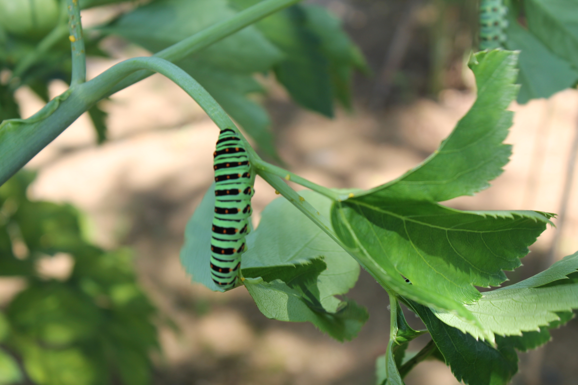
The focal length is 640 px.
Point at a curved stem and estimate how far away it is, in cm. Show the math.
Location: (166, 71)
Edges: (104, 71), (244, 137)
Size in pixels = √((244 - 104)² + (137 - 71)²) = 155 px
Actual size ≈ 3.5 cm
Distance from the camera = focal length · actual size / size in pixels = 640 · 3.5 / 155 = 14.5 cm
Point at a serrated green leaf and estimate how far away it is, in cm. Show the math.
Location: (435, 227)
Edges: (403, 294), (516, 54)
Size in pixels = √((516 - 403)² + (294 - 54)²) = 265 px
Actual size ≈ 5.8 cm
Distance from the camera = focal length · actual size / size in pixels = 640 · 5.8 / 265 = 14.0 cm
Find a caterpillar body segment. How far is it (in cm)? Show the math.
Location: (230, 208)
Edges: (226, 288), (232, 130)
Size in pixels = √((232 - 226)² + (288 - 130)²) = 158 px
Actual size ≈ 4.0 cm
Distance from the camera = focal length · actual size / size in pixels = 640 · 4.0 / 158 = 16.2 cm
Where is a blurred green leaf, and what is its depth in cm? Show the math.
Location: (300, 311)
Edges: (247, 290), (360, 326)
Size in pixels = √((360 - 247)² + (326 - 290)²) = 119 px
Actual size ≈ 2.9 cm
Distance from the camera = focal length · actual size / size in pixels = 640 · 2.9 / 119 = 15.6 cm
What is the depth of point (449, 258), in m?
0.14
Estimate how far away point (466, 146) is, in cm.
13.2
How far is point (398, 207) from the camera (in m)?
0.14
